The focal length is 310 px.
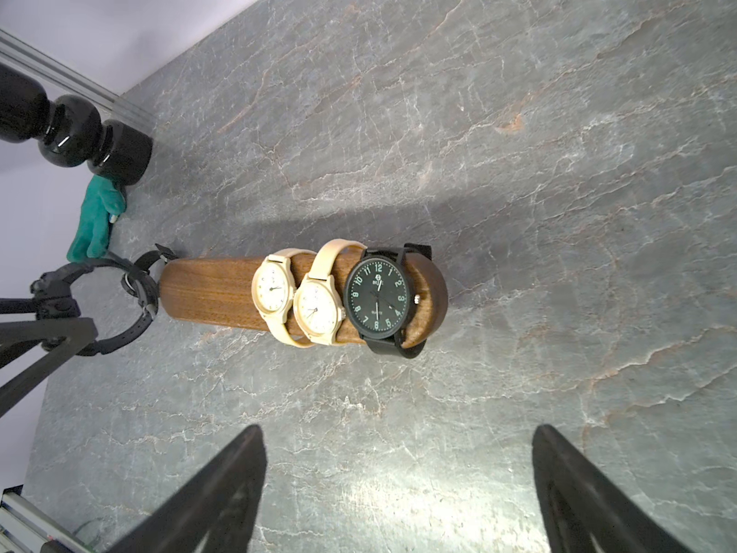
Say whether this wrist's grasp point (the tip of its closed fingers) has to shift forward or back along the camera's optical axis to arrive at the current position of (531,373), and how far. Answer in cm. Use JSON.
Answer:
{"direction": "forward", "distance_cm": 9.7}

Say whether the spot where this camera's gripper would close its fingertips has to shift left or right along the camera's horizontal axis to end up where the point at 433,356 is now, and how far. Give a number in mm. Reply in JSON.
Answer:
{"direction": "right", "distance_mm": 40}

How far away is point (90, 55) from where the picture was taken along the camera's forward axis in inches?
24.70

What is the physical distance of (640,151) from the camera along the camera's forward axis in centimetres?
18.0

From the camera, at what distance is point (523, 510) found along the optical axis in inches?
7.19

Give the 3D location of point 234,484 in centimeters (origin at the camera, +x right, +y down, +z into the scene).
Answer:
(-3.4, 5.0, 8.5)

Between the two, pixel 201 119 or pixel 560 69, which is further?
pixel 201 119

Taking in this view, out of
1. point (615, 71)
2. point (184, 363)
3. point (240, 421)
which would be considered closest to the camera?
point (615, 71)

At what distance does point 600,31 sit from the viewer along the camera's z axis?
20.4 centimetres

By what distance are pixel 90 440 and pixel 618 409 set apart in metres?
0.623

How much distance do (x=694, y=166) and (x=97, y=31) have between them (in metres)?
0.847

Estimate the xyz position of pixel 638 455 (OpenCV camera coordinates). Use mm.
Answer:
(148, 92, 159)

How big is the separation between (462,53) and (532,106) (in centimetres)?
8.5

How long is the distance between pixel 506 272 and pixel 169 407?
0.401 m

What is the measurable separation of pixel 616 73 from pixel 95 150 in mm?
667

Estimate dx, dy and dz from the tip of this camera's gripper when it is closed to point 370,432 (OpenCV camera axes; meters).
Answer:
(-0.007, 0.066, 0.150)

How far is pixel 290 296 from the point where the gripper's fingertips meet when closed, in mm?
118

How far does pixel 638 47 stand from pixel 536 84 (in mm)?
63

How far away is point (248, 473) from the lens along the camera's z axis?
0.092 m

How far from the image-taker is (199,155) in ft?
1.529

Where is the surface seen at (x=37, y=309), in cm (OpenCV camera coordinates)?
(-21.8, 2.0, 22.7)

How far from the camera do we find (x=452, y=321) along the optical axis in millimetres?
226

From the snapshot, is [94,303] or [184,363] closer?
[184,363]

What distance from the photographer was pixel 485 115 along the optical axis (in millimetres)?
240

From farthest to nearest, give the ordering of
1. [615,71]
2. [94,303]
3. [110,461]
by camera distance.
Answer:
[94,303] → [110,461] → [615,71]

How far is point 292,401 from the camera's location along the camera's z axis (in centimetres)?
29.3

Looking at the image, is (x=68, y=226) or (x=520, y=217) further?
(x=68, y=226)
